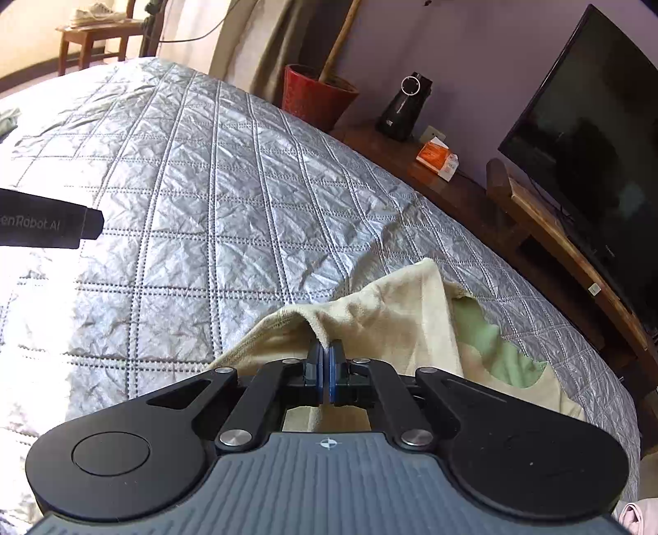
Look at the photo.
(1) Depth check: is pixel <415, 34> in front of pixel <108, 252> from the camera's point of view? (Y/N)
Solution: N
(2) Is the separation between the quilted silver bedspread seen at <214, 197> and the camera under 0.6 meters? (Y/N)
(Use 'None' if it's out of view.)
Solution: Y
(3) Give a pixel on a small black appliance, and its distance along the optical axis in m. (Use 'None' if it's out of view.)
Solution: <405, 107>, 0.89 meters
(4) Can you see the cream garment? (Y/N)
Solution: Y
